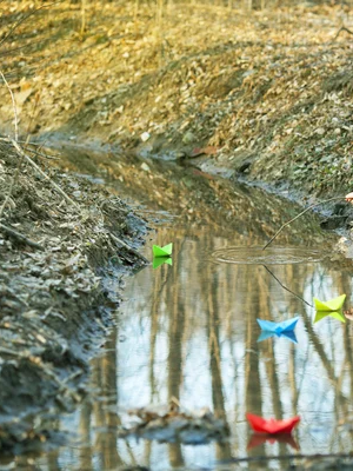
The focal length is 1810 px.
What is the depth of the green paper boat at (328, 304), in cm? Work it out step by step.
Opposite edges: (314, 306), (345, 302)
Actual span ~ 27.5 cm
Span in the image = sqrt((345 - 314)**2 + (306 - 302)**2) = 31 px
Depth = focal length * actual span / span in the image = 1810 * 27.5 / 31 = 1605.6 cm
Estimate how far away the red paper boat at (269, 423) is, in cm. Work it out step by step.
Opposite edges: (245, 418), (299, 422)
Actual span ~ 31.3 cm
Span in the image = sqrt((299 - 245)**2 + (422 - 418)**2) = 54 px
Depth = focal length * actual span / span in the image = 1810 * 31.3 / 54 = 1049.1 cm
